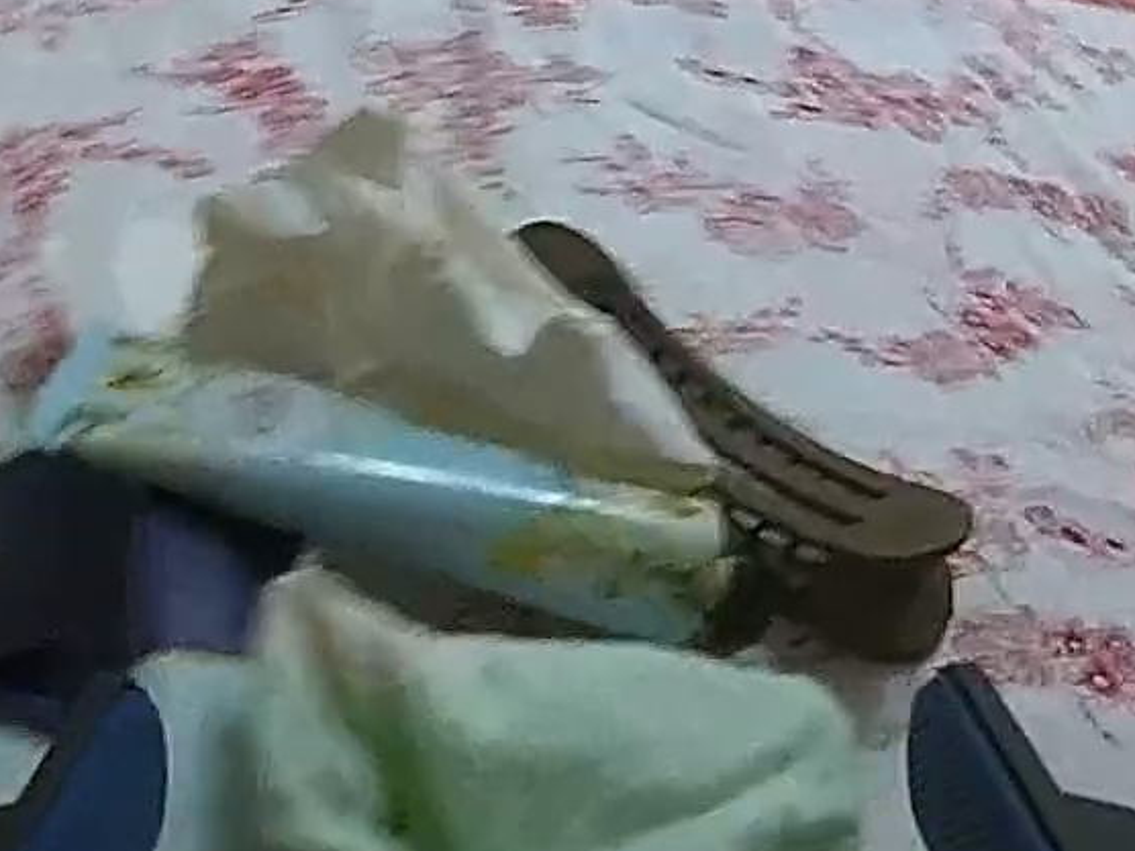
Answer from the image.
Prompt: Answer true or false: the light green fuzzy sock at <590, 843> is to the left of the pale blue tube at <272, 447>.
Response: false

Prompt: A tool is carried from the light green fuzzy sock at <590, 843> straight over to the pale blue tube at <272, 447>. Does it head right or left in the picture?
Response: left

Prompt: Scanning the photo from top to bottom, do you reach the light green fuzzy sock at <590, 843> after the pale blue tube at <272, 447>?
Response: yes

